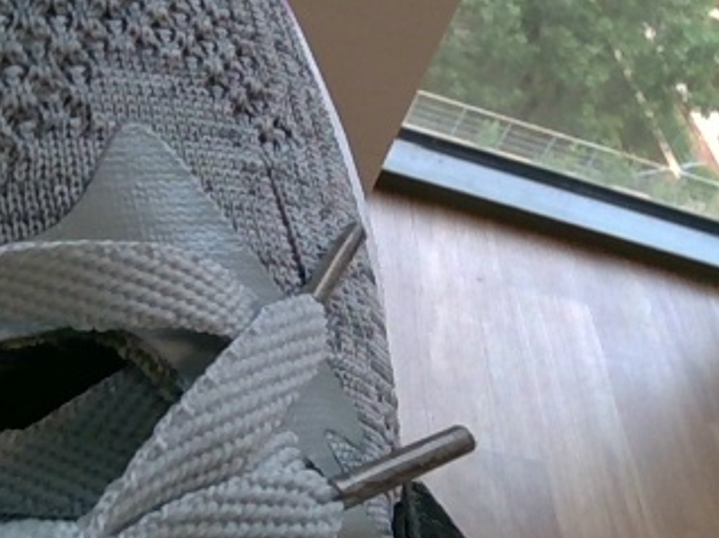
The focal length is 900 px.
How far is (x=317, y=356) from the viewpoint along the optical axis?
0.268 ft

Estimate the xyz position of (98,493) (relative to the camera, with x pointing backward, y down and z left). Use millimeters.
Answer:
(-73, 19, 22)

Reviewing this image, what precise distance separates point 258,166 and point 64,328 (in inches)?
1.24

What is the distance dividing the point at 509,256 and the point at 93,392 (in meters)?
1.012

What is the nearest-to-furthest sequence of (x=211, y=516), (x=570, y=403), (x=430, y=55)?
(x=211, y=516), (x=430, y=55), (x=570, y=403)

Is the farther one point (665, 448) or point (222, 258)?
point (665, 448)

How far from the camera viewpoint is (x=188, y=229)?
0.089 metres

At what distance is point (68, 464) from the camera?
7.4cm

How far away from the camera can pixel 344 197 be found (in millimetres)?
106

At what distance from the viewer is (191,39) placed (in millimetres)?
102

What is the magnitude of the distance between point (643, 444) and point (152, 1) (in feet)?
2.930

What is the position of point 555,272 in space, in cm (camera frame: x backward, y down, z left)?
(-108.2, 0.5, -23.0)

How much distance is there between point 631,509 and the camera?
0.844 metres

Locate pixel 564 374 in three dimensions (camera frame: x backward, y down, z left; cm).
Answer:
(-94.2, 11.0, -21.1)

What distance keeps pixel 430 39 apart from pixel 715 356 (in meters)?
0.676

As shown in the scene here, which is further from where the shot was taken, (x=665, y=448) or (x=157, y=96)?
(x=665, y=448)

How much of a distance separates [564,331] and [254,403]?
3.123 ft

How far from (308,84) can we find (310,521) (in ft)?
0.191

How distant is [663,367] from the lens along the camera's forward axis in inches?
40.18

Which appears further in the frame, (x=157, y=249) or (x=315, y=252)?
(x=315, y=252)

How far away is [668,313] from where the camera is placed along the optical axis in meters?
1.114

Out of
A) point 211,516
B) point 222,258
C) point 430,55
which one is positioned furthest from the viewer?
point 430,55

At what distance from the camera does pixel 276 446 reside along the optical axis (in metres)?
0.075
